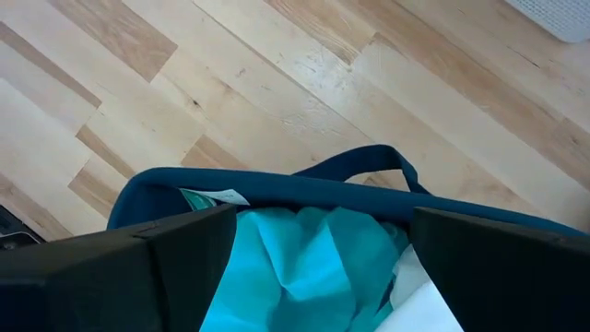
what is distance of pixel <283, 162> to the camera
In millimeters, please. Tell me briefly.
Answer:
Pixel <283, 162> has a depth from the camera of 289 mm.
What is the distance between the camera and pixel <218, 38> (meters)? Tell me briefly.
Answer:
The distance from the camera to pixel <218, 38> is 0.296 m.
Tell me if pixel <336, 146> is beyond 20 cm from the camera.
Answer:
Yes
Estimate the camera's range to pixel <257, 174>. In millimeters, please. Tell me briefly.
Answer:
Measured from the camera, pixel <257, 174> is 159 mm away.
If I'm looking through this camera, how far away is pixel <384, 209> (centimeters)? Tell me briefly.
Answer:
Relative to the camera, pixel <384, 209> sits at a depth of 19.1 cm.
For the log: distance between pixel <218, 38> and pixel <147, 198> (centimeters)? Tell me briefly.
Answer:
Pixel <218, 38> and pixel <147, 198> sit about 19.2 cm from each other.
